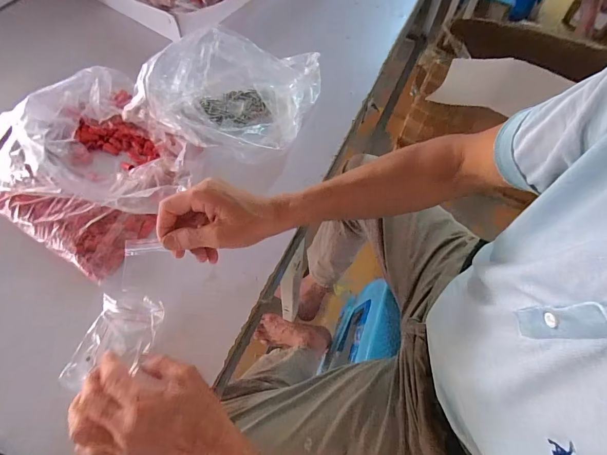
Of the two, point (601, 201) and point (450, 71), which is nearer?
point (601, 201)

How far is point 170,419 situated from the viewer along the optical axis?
299mm

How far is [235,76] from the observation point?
0.58 metres

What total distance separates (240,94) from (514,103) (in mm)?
886

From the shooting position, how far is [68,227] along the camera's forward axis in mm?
421

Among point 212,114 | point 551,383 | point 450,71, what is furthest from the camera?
point 450,71

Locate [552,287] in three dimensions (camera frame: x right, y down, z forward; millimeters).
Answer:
(182, 44, 245)

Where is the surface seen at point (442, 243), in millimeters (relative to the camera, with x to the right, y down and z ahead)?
(246, 29, 595)

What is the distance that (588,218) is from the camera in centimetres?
25.7

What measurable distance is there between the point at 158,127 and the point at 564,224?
49.0 centimetres

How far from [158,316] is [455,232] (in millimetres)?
506

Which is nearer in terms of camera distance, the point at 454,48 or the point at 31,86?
the point at 31,86

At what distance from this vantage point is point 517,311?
11.36 inches

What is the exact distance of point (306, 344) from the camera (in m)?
0.86

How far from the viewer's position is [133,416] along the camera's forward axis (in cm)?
28.9

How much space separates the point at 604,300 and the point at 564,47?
1420 mm

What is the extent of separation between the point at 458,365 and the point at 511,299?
4.28 inches

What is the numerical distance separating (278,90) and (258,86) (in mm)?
38

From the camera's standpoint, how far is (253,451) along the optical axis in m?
0.32

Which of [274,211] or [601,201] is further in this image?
[274,211]

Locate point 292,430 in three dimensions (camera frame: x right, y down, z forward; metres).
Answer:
(-0.016, 0.292, 0.482)

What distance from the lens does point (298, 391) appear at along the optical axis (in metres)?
0.54

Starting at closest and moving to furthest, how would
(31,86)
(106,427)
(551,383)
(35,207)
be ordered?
1. (551,383)
2. (106,427)
3. (35,207)
4. (31,86)
